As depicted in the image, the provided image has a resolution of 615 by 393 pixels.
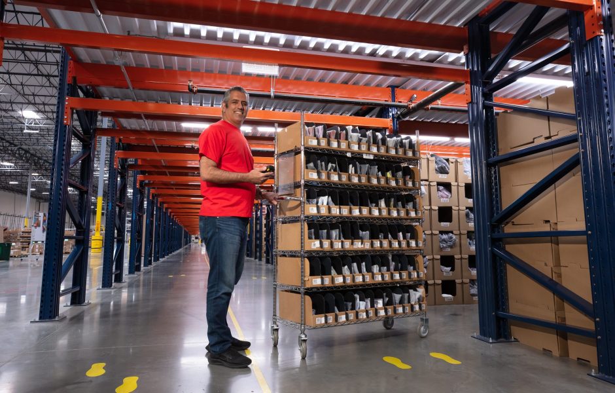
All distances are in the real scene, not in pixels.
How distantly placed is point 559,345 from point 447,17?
4.44 meters

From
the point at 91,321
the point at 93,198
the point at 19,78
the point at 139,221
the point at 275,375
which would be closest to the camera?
the point at 275,375

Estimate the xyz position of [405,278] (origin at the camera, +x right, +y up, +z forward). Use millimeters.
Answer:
(1266, -1047, 4629)

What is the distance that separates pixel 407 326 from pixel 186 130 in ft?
28.2

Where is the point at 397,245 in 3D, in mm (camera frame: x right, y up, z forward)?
(1161, -629, 4645)

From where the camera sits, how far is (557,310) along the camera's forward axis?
3.91 m

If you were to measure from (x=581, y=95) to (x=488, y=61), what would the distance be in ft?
4.89

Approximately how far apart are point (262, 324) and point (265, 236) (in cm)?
1348

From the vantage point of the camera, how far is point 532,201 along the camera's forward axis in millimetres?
4324

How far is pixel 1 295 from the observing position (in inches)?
310

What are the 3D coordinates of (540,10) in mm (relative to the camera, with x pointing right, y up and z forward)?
(2525, 2021, 3908)

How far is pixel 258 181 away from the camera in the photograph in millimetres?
3203

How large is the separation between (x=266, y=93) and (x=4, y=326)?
210 inches

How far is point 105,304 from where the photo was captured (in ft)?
22.8

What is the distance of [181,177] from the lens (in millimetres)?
14172

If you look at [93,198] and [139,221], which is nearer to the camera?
[139,221]

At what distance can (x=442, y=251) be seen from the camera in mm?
7234

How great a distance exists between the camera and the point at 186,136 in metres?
9.52

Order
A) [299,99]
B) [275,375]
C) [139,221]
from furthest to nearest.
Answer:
[139,221]
[299,99]
[275,375]

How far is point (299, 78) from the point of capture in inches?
291

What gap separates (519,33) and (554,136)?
4.18 ft

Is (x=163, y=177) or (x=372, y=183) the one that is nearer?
(x=372, y=183)

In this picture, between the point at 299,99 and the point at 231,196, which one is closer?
the point at 231,196
